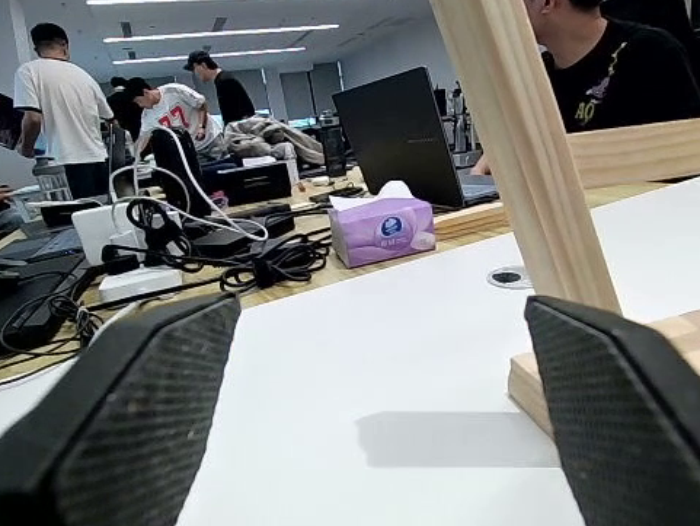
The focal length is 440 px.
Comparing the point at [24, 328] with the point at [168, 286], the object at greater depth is the point at [168, 286].
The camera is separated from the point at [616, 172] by 0.18 meters.
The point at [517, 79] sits 0.16 meters from the camera.
